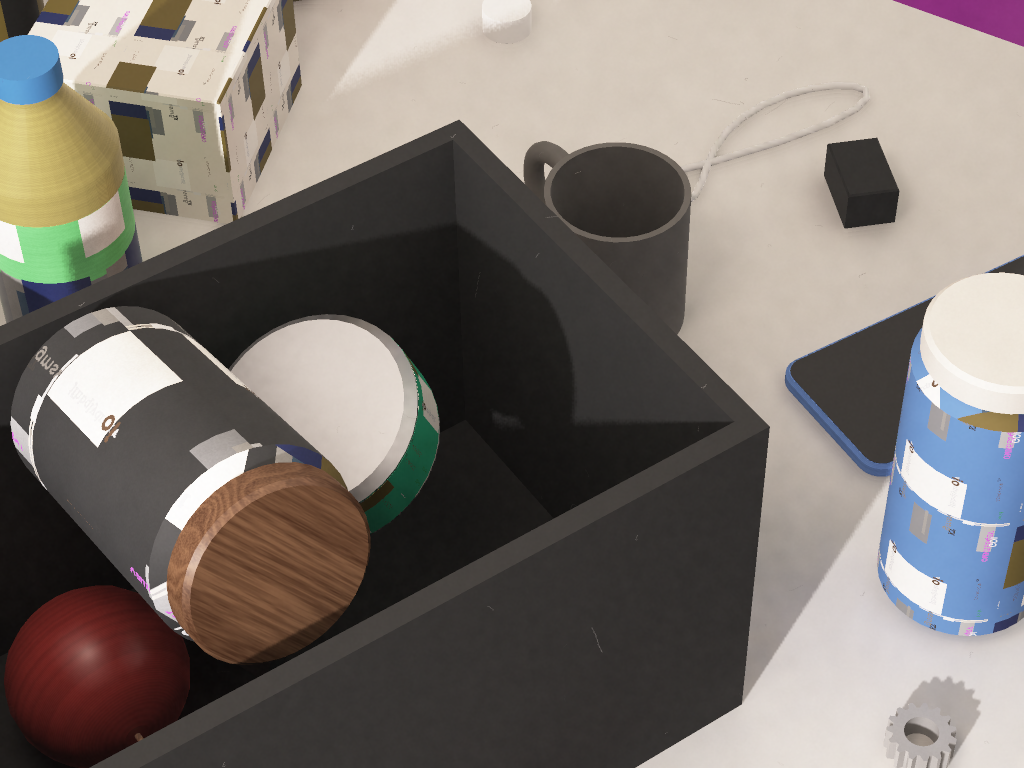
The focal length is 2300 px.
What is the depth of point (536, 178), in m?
1.087
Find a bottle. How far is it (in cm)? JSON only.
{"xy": [56, 184], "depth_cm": 97.5}
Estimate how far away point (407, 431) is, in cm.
85.1
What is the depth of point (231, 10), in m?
1.117
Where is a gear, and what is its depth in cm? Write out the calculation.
Pixel: (923, 726)
Endpoints: (885, 735), (954, 735)
Apparent span = 954 - 885 = 69 px
Real span ≈ 2.7 cm
Depth = focal length · real span / apparent span = 2300 · 2.7 / 69 = 90.0 cm
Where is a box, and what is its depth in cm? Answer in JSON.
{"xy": [183, 91], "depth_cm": 107.6}
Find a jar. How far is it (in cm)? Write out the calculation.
Pixel: (190, 485)
Endpoints: (110, 561), (266, 405)
Apparent span = √((266 - 110)² + (561 - 405)²) = 221 px
Real span ≈ 7.5 cm
Depth = focal length · real span / apparent span = 2300 · 7.5 / 221 = 78.1 cm
